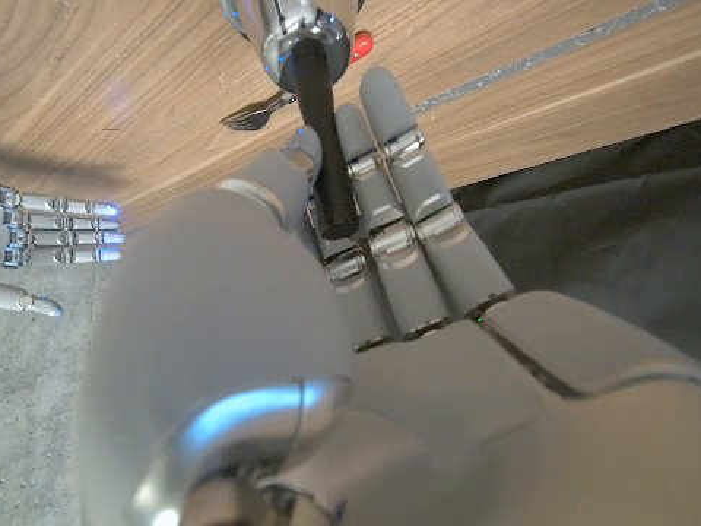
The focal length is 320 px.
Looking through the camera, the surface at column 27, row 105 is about 0.316 meters away.
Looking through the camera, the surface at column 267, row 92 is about 0.338 meters away.
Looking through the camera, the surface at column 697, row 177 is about 0.472 meters away.
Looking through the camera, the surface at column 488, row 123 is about 0.436 meters away.
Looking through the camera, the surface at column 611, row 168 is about 0.530 meters away.
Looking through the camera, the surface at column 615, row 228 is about 0.505 meters away.
